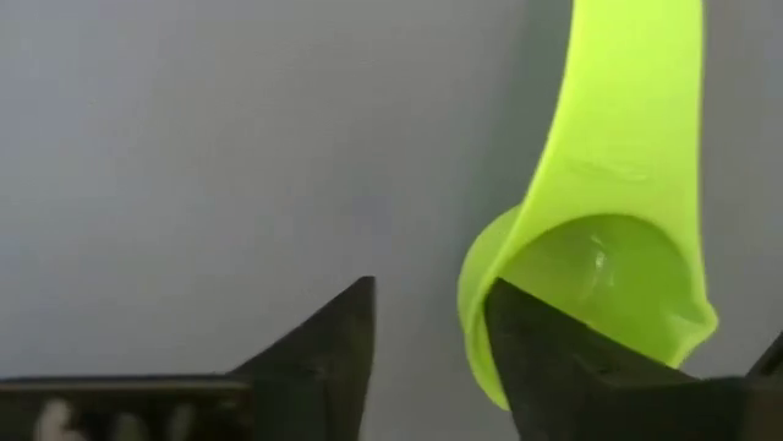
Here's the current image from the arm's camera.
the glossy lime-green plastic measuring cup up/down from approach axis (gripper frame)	up 1.2 cm
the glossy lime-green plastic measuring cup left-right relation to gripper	right
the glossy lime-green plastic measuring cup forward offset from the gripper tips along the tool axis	0.7 cm
